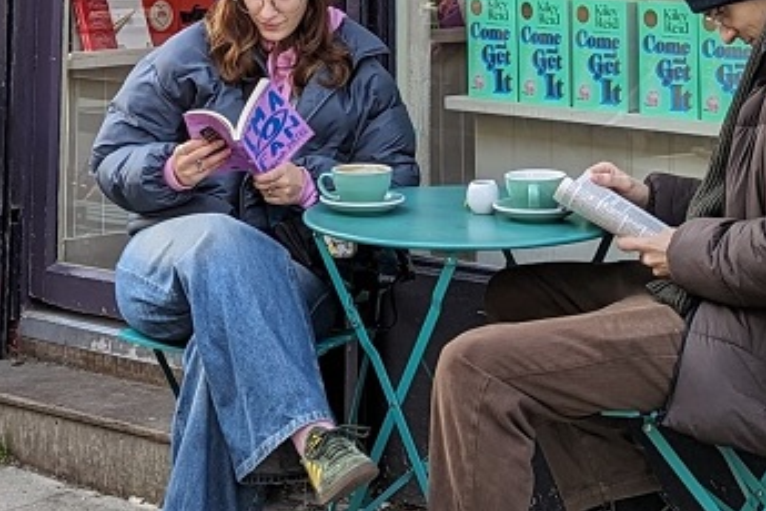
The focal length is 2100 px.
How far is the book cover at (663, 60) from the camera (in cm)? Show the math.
Edges: (667, 0), (666, 117)
Actual size ≈ 27.6 cm
Apparent size = √((667 - 666)² + (117 - 0)²) = 117 px
Depth = focal length · actual size / apparent size = 2100 · 27.6 / 117 = 495.4 cm
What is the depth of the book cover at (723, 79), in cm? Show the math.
Edges: (737, 42), (707, 122)
Actual size ≈ 19.7 cm
Apparent size = √((737 - 707)² + (122 - 42)²) = 85 px
Depth = focal length · actual size / apparent size = 2100 · 19.7 / 85 = 486.7 cm
